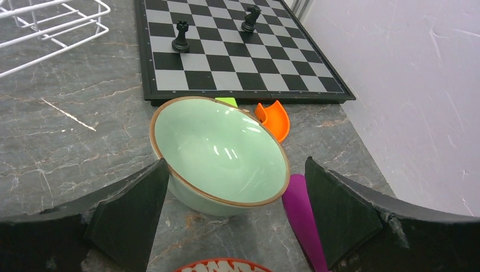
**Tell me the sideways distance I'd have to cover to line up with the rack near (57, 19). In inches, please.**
9.7 in to the left or so.

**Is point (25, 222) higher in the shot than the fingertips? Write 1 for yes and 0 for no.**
0.

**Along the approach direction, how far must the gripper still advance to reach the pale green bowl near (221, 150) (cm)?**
4.6 cm more.

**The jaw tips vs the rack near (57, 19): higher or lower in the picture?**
In the picture, the jaw tips appear lower than the rack near (57, 19).

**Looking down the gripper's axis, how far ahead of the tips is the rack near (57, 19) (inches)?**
About 10.0 in, forward only.

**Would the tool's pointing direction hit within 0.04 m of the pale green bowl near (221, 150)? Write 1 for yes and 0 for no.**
0

